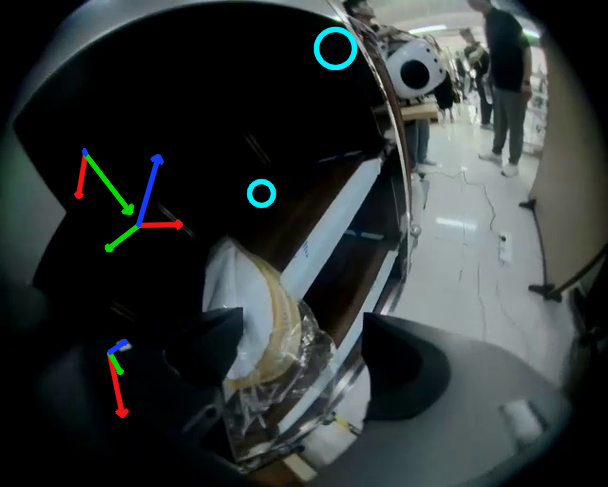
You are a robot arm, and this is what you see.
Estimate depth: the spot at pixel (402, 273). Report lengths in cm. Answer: The depth is 52.3 cm.
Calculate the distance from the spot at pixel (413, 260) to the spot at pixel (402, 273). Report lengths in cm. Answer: 26.2 cm
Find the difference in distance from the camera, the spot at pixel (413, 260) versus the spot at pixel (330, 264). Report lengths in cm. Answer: 21.6 cm farther.
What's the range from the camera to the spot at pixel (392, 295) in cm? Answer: The depth is 56.1 cm.
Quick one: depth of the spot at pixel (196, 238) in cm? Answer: 38.9 cm.
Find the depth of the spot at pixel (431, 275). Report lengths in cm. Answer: About 59.3 cm.
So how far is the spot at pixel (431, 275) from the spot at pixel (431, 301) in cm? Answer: That's roughly 13.7 cm.
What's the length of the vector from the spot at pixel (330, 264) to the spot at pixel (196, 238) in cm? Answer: ~44.3 cm
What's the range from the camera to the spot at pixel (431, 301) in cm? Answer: The camera is 52.8 cm from the spot at pixel (431, 301).
